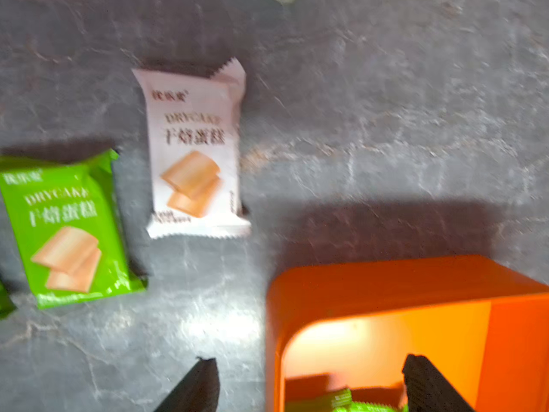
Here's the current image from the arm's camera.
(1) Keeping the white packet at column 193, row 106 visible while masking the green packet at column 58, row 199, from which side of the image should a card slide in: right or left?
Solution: left
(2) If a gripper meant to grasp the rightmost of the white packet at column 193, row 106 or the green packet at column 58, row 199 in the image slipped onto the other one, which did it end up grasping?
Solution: the green packet
